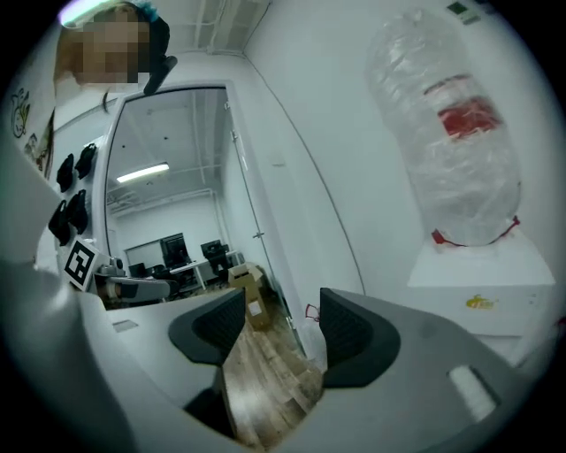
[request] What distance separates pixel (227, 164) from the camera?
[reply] 248.8 centimeters.
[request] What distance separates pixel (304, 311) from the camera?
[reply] 75.3 centimeters.
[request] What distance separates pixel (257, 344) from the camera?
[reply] 102.6 centimeters.
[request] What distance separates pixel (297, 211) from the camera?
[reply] 84.9 centimeters.
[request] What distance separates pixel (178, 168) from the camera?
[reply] 271.1 centimeters.
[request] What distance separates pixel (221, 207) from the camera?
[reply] 391.5 centimeters.
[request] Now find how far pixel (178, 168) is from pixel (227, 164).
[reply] 151.2 centimeters.
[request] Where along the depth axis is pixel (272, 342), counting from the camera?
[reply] 101.6 centimeters.
